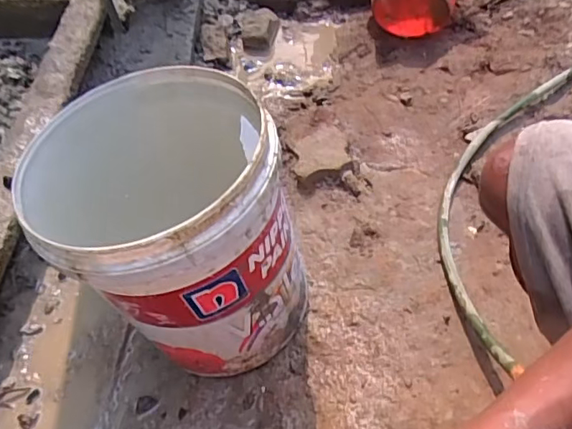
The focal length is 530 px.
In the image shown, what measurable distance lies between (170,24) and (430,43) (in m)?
0.643

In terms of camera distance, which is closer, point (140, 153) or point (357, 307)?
point (140, 153)

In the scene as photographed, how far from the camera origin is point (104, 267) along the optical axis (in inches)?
21.77

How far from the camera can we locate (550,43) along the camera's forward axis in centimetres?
116.2

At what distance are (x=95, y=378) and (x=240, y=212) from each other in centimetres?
46.3

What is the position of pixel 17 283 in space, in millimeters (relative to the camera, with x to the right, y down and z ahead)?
(-468, 120, 955)

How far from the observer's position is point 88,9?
120.0 centimetres

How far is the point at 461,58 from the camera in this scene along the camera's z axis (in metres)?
1.174

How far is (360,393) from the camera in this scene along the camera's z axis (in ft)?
2.433

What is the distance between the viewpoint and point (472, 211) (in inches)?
35.42

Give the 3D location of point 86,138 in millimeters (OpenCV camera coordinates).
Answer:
(-254, -98, 692)

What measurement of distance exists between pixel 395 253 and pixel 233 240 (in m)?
0.371

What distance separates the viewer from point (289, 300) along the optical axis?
0.767m

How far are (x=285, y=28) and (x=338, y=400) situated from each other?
1.001m

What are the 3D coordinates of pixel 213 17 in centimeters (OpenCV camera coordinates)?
(-18.8, -51.4, 139.4)

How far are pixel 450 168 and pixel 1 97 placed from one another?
943 mm

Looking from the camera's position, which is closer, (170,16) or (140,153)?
(140,153)

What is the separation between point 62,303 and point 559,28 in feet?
4.010

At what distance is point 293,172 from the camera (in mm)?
1022

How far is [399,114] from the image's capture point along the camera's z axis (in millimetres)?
1091

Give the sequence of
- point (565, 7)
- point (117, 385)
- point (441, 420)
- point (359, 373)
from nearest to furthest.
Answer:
1. point (441, 420)
2. point (359, 373)
3. point (117, 385)
4. point (565, 7)

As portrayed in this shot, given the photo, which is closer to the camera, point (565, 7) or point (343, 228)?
point (343, 228)

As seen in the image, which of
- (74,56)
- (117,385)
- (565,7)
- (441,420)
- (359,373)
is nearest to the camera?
(441,420)
